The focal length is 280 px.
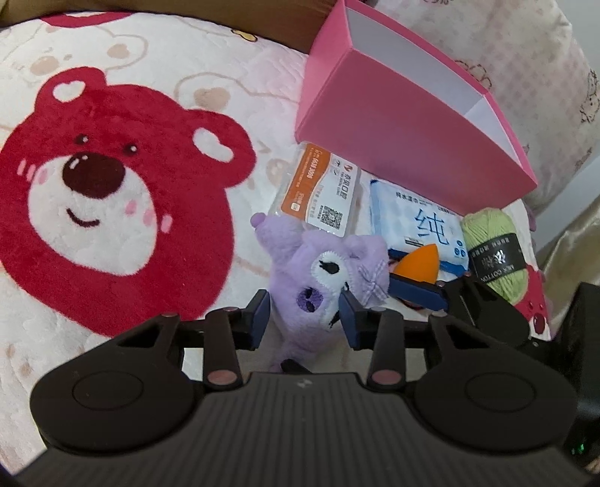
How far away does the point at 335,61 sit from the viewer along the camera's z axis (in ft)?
0.616

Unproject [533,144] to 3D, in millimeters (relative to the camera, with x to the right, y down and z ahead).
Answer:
(471, -190, 406)

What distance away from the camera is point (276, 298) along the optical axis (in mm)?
159

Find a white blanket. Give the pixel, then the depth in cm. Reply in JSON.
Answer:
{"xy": [188, 75], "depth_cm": 23.6}

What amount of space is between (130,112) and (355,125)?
201 mm

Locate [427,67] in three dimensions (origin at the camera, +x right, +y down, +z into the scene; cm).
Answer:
(18.8, -25.6, 33.9)

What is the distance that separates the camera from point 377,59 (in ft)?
1.123

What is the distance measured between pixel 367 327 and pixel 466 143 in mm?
222

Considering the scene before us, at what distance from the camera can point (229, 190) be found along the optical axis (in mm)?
208

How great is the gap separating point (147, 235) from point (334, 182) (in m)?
0.146

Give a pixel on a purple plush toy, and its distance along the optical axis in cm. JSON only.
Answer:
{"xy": [319, 277], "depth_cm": 16.0}

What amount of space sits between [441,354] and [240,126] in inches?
9.40

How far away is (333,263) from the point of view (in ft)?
0.552

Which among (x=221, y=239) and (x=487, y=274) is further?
(x=487, y=274)

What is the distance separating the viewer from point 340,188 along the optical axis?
221mm

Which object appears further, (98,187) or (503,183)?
(503,183)

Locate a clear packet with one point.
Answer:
(323, 191)

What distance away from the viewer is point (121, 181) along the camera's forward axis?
169 millimetres

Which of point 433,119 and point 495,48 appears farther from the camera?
point 495,48

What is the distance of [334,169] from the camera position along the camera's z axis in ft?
0.749

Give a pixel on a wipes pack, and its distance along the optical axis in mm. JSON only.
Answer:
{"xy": [420, 221], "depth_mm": 265}
